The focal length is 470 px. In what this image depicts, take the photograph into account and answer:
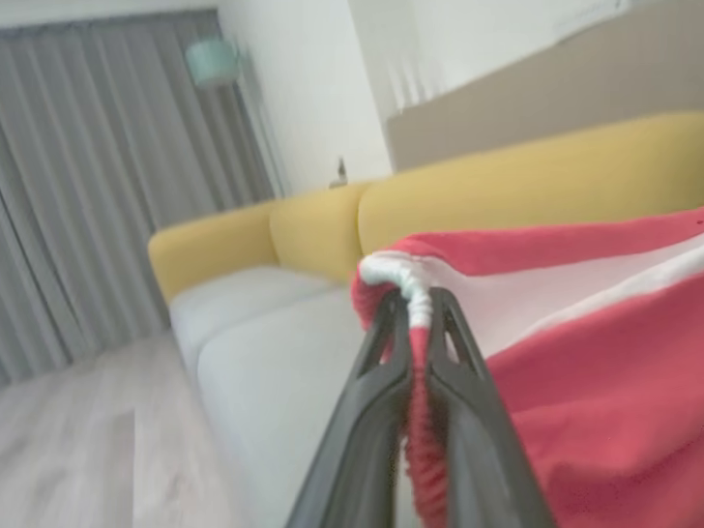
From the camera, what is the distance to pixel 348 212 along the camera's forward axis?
169.4 centimetres

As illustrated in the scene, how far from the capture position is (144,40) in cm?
338.8

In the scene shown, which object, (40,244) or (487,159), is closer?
(487,159)

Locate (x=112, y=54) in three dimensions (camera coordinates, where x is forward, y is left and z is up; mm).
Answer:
(3319, 1564, 1383)

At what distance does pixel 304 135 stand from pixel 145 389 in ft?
5.02

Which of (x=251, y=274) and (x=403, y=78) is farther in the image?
(x=251, y=274)

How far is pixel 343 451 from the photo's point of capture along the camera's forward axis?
0.07m

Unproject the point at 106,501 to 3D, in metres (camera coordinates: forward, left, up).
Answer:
(1.442, 0.704, -0.688)

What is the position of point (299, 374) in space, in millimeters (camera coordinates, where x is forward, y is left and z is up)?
(952, 101, -218)

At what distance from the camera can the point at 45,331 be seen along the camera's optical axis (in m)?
3.22

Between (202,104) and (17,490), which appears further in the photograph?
(202,104)

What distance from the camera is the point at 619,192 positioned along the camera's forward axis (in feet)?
2.23

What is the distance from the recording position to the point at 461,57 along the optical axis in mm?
1706

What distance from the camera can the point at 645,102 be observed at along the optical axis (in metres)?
0.88

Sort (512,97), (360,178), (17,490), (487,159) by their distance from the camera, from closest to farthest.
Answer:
(487,159), (512,97), (17,490), (360,178)

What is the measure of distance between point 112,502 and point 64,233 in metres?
2.32

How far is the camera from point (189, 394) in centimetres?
208.1

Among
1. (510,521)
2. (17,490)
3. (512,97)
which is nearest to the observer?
(510,521)

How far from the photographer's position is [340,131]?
2247 mm

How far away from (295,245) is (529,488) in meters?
2.31

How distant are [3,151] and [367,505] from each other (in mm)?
3764

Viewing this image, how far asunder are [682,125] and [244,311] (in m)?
1.37

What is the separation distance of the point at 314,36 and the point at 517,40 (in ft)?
3.48
